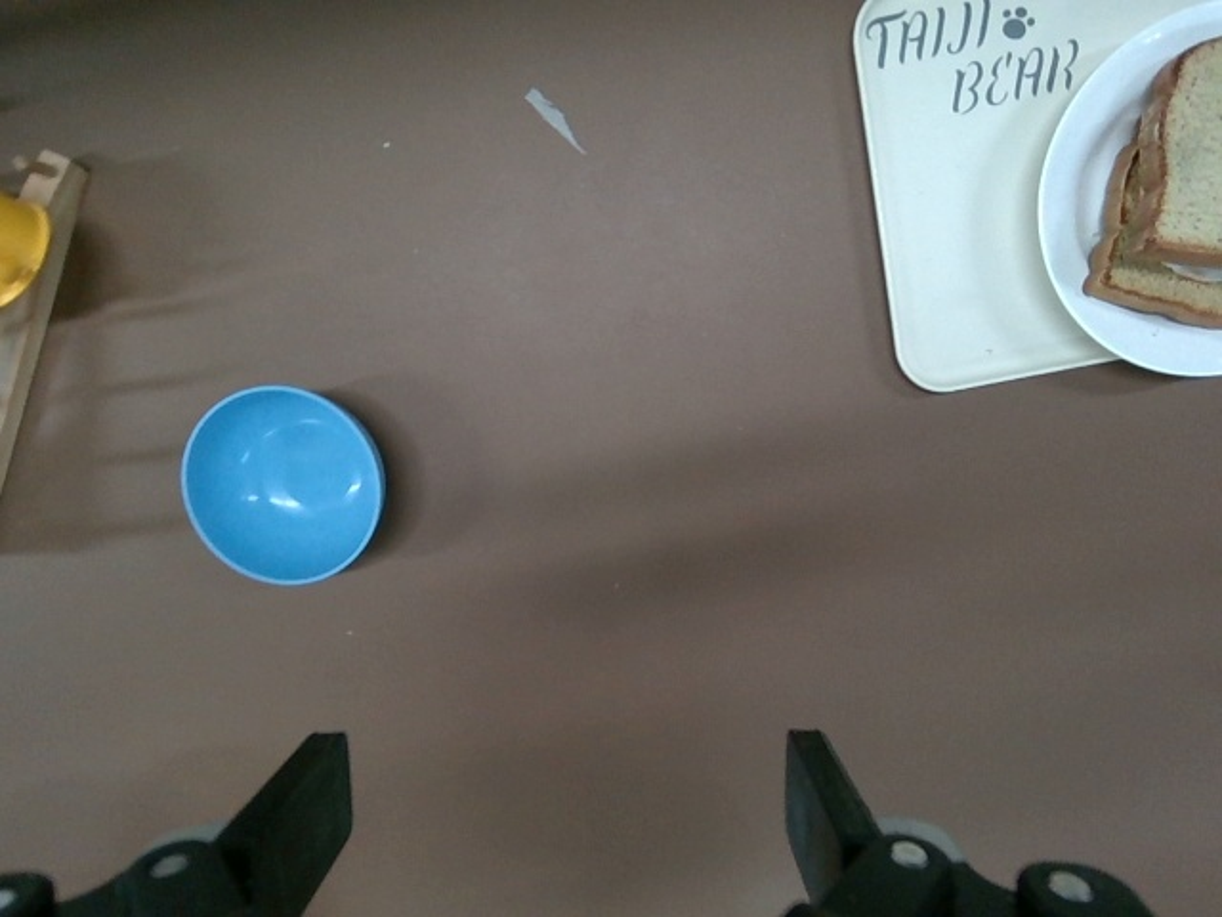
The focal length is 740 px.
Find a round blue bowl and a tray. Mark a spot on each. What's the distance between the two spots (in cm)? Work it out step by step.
Round blue bowl: pixel (281, 469), depth ~ 52.3 cm
Tray: pixel (965, 81), depth ~ 48.1 cm
Offset in the image plane ~ 53.1 cm
Depth offset = 52.3 - 48.1 = 4.2 cm
Distance = sqrt(offset in the image plane**2 + depth offset**2) = sqrt(53.1**2 + 4.2**2) = 53.3 cm
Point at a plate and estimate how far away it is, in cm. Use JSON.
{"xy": [1096, 125], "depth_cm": 47.1}
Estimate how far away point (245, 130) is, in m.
0.498
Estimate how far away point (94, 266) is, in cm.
51.6
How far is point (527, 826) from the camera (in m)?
0.577
